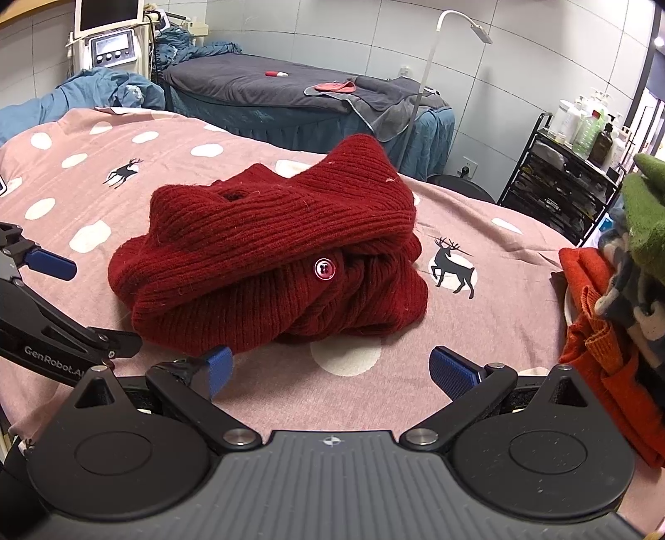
[request] Which one is deeper in the image, pixel (524,508) or pixel (262,84)?
[reply] Pixel (262,84), it's more distant.
[request] Which one is deeper in the image, pixel (208,231) or the red button at (324,268)?
[reply] The red button at (324,268), it's more distant.
[request] Which one is deeper in the image, pixel (132,166) or the dark treatment bed at (291,96)?
[reply] The dark treatment bed at (291,96), it's more distant.
[request] Which one is deeper in the image, pixel (459,222) or pixel (493,118)?
[reply] Pixel (493,118), it's more distant.
[request] what depth is pixel (413,150) at
Answer in mm. No need to be exact.
[reply] Its depth is about 994 mm.
[request] From the dark treatment bed at (291,96), how far is the red button at (324,268) (mm)? No need to be exact.
[reply] About 1004 mm.
[request] Between pixel (493,118) and pixel (208,231), what's the distance (mm)? No need to be exact.
[reply] That's roughly 1518 mm.
[request] From pixel (524,508), how far is pixel (262,84) (mm)? No need to be exact.
[reply] Estimated: 1353 mm.
